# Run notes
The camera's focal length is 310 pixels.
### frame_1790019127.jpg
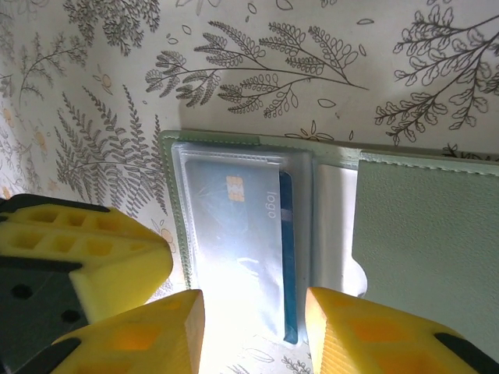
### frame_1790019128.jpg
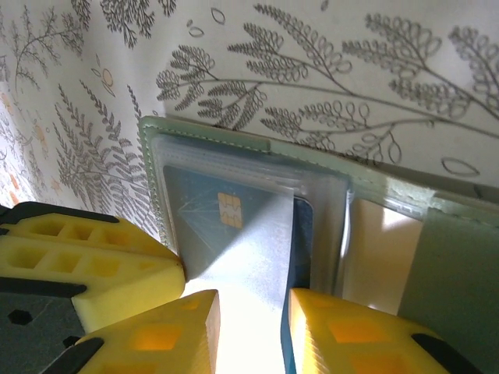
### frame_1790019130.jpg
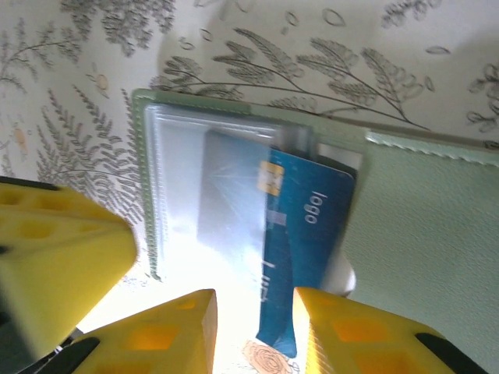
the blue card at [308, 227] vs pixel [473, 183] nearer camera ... Pixel [473, 183].
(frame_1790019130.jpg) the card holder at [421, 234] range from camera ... 0.093 m.
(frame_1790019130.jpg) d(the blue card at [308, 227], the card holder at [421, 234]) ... 0.035 m.
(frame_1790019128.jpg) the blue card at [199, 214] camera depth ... 0.110 m.
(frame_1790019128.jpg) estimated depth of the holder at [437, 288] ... 0.068 m.
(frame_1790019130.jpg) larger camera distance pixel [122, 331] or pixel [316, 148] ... Pixel [316, 148].
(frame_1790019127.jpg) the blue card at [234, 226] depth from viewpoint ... 0.138 m.
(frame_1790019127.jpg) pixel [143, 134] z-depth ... 0.174 m.
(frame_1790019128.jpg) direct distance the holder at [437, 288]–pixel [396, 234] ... 0.014 m.
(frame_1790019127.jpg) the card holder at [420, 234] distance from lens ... 0.105 m.
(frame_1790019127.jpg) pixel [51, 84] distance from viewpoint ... 0.213 m.
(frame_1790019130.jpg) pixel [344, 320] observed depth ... 0.070 m.
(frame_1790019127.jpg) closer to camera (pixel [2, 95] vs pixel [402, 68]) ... Pixel [402, 68].
